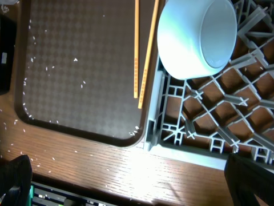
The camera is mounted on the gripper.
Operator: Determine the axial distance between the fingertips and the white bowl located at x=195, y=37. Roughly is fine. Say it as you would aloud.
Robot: Fourteen centimetres.
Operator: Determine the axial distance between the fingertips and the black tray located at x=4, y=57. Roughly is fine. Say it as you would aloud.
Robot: Thirty-two centimetres.
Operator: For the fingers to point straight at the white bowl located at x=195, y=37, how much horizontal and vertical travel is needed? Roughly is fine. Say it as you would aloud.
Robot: Right by seven centimetres, up by five centimetres.
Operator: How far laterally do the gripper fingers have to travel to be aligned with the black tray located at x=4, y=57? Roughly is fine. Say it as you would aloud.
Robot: Left by twenty-seven centimetres.
